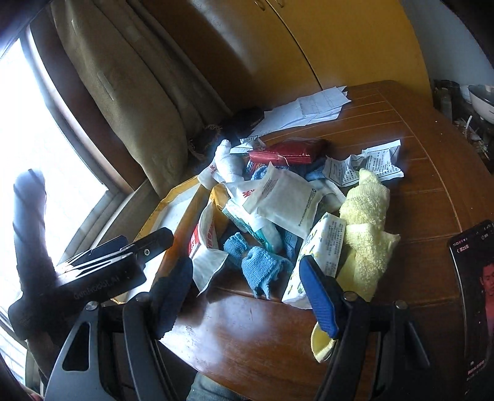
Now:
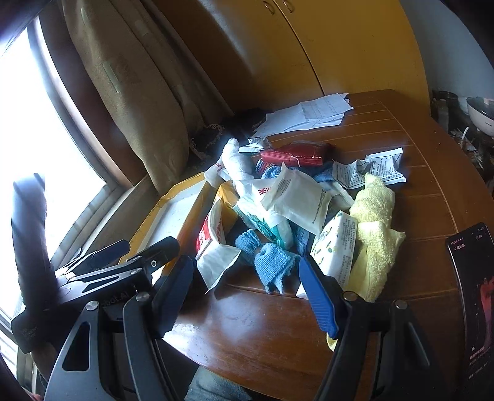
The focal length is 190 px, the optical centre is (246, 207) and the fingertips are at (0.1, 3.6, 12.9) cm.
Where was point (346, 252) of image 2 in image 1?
[330, 258]
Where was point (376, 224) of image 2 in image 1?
[364, 226]
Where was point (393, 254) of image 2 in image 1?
[384, 259]
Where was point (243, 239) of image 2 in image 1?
[230, 243]
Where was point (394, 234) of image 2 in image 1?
[386, 237]
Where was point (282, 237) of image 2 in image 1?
[269, 240]
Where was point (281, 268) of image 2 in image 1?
[266, 273]
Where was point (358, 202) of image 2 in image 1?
[347, 202]
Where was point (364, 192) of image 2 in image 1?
[355, 190]
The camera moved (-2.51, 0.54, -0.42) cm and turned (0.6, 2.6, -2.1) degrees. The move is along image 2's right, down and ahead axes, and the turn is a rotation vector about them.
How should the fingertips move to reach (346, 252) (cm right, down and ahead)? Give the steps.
Match in image 1: (330, 258)
Lens distortion: too large to triangulate
Estimated depth ≈ 13.9 cm
Right of the camera ≈ 8.4 cm
Down from the camera ≈ 3.7 cm
Offset = (right, down, depth) - fingertips = (8.4, 3.7, 13.9) - (0.1, 3.6, 12.9) = (8.3, 0.1, 1.0) cm
Is that point where the fingertips would close? no
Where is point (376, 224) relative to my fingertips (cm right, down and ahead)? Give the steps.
Match in image 1: (364, 226)
Lens distortion: too large to triangulate
Estimated depth ≈ 13.4 cm
Right of the camera ≈ 11.1 cm
Down from the camera ≈ 1.4 cm
Offset = (right, down, depth) - fingertips = (11.1, 1.4, 13.4) - (0.1, 3.6, 12.9) = (11.0, -2.2, 0.5) cm
Is that point where the fingertips would close? no
